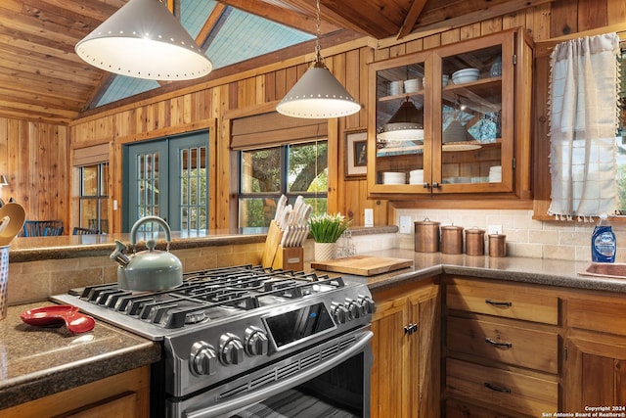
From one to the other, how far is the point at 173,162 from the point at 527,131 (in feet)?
11.8

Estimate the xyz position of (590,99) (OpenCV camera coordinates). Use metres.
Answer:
(1.43, -0.57, 2.22)

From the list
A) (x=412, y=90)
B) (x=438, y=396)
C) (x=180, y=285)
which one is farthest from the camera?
(x=412, y=90)

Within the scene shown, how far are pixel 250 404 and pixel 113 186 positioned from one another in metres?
5.09

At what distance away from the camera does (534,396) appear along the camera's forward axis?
6.33 ft

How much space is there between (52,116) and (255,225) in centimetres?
409

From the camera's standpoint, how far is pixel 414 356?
1993mm

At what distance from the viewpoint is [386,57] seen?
9.87 ft

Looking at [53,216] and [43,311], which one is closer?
[43,311]

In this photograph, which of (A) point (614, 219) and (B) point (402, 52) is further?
(B) point (402, 52)

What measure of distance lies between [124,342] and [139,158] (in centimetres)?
467

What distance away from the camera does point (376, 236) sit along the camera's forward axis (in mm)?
2795

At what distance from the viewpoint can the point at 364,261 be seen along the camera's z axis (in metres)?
2.08

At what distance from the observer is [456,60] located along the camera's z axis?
244cm

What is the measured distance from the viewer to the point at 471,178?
2.38 m

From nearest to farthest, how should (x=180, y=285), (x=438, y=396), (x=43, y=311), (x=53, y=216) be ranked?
(x=43, y=311) < (x=180, y=285) < (x=438, y=396) < (x=53, y=216)

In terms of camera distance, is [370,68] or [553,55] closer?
[553,55]

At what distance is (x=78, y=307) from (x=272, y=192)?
8.78 ft

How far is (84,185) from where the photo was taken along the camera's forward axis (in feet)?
20.7

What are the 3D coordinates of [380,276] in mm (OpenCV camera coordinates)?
(291, 289, 1839)

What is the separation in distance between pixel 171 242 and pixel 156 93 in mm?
3681

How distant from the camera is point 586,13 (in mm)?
2301

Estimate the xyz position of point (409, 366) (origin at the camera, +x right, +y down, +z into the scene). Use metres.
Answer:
(0.44, 0.72, 1.96)
